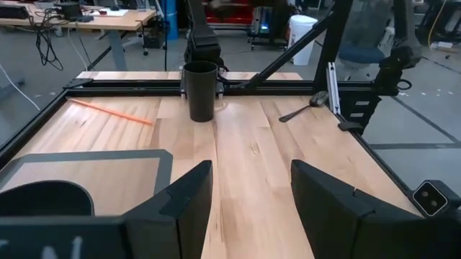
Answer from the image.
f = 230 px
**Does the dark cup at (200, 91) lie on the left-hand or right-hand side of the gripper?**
left

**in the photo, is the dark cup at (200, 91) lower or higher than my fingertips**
higher

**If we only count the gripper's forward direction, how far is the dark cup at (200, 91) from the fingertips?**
43.3cm

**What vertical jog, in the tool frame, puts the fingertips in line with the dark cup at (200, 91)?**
down by 3.9cm

